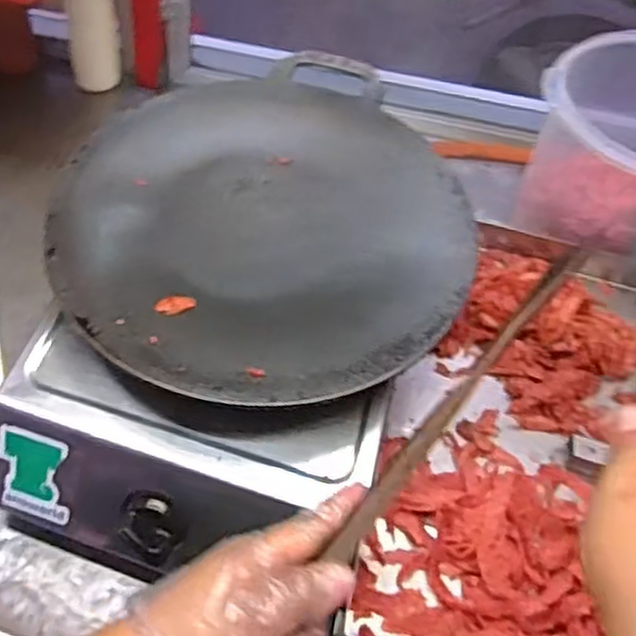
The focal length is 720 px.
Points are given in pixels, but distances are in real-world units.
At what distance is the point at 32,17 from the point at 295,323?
0.656 meters

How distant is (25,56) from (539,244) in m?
0.708

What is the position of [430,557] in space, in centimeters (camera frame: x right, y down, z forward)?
(7.7, 17.2, 56.2)

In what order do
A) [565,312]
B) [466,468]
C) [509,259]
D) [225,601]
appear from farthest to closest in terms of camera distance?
[509,259] > [565,312] > [466,468] > [225,601]

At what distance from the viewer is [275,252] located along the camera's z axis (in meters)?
0.568

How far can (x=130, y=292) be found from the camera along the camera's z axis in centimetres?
53.1

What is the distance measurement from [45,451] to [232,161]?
293 millimetres

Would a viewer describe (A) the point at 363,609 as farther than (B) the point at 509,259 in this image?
No

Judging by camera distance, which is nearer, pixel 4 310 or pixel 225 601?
pixel 225 601

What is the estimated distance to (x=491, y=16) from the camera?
2289 mm

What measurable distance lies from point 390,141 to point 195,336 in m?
0.251

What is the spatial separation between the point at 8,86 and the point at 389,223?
64.3 centimetres

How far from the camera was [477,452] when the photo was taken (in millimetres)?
617

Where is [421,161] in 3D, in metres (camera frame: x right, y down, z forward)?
(0.083, -0.133, 0.617)

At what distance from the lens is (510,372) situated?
0.659 m

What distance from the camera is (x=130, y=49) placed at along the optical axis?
90.1 cm

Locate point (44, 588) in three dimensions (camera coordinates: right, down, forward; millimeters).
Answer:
(-214, 210, 549)

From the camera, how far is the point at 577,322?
687mm

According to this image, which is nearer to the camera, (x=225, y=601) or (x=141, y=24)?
(x=225, y=601)

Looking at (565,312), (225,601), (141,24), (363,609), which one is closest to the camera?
(225,601)

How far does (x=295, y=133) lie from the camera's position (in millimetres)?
645

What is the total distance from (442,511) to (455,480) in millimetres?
32

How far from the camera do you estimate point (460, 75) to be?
242.4 cm
